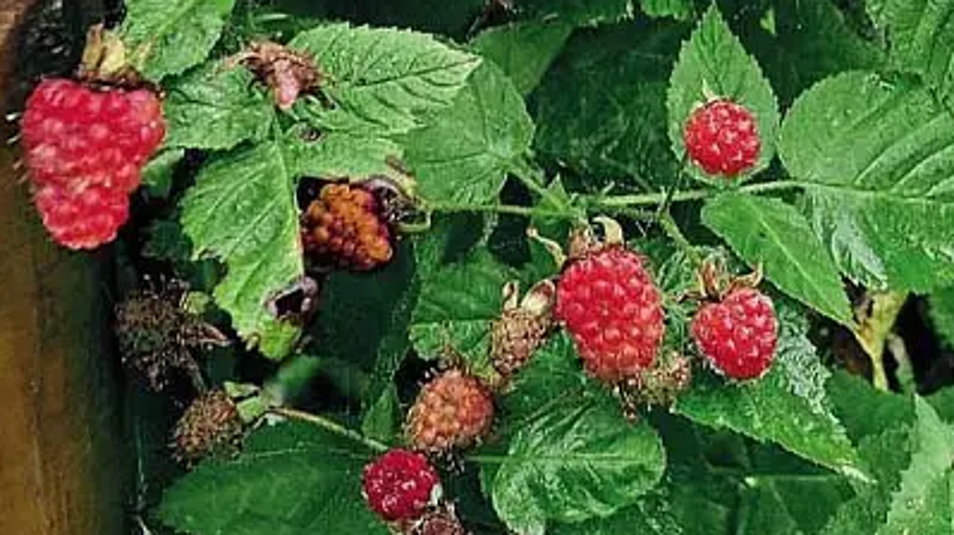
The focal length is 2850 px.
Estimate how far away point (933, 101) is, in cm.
56.0
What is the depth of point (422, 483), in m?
0.52
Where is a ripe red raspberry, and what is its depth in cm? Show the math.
Position in the image: (87, 156)
Endpoints: (70, 247), (99, 87)
Size in pixels = sqrt((99 - 70)^2 + (247 - 87)^2) = 163 px
Actual size: about 2.6 cm
Distance = focal length * actual size / size in pixels = 2850 * 2.6 / 163 = 45.5 cm
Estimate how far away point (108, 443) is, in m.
0.52
